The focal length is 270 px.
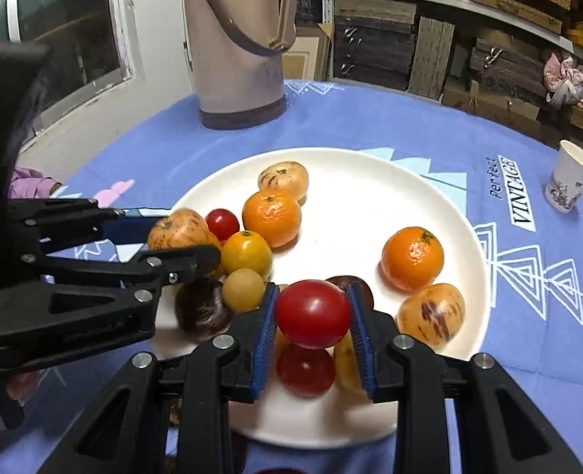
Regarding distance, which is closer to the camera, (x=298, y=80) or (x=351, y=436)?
(x=351, y=436)

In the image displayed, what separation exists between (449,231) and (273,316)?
0.559ft

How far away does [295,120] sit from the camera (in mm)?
409

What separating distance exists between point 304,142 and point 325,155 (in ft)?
0.336

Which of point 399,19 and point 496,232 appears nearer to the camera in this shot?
point 496,232

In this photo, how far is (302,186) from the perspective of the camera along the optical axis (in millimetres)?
237

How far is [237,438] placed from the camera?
133mm

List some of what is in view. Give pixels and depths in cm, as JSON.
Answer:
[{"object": "striped fruit", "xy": [177, 229], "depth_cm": 15.1}, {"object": "red tomato", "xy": [314, 312], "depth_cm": 9.9}, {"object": "plate", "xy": [359, 181], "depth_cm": 26.0}]

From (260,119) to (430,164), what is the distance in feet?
0.883

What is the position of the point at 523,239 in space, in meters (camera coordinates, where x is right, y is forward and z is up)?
(0.247, 0.212, -0.006)

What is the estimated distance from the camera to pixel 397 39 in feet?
3.002

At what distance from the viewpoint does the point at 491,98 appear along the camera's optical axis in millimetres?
828

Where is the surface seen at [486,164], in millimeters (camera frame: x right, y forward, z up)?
(276, 303, 101)

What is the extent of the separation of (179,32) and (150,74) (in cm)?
27.9

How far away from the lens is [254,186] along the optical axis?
0.870ft

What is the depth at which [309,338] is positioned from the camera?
0.100 meters

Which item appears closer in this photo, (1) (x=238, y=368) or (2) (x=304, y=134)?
(1) (x=238, y=368)

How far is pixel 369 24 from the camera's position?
92.1 centimetres
